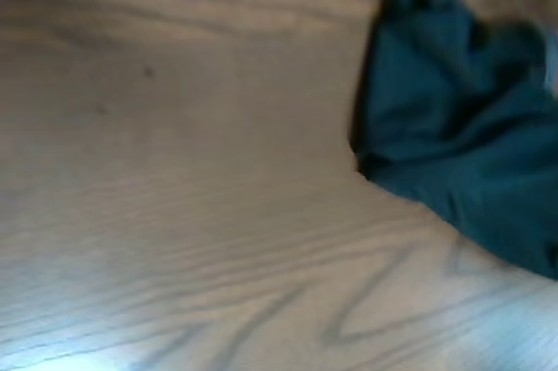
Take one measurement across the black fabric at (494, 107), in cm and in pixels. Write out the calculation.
Physical span: about 18.6 cm
Edge pixels: (447, 220), (529, 27)
Apparent span = sqrt((529 - 447)^2 + (220 - 27)^2) = 210 px
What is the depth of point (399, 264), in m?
0.39
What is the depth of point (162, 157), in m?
0.30
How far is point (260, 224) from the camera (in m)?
0.33
